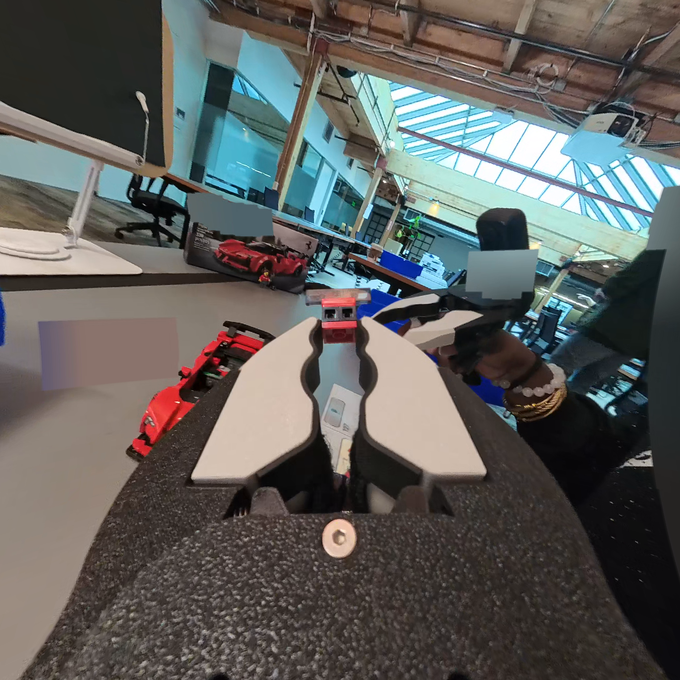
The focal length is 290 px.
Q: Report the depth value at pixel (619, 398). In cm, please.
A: 251.4 centimeters
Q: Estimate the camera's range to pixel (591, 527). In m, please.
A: 0.247 meters
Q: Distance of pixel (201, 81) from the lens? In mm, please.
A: 4545 millimeters
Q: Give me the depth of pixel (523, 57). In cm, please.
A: 314.8 centimeters
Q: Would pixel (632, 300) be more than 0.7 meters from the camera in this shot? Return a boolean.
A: true
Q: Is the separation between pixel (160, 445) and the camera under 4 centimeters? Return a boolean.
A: false
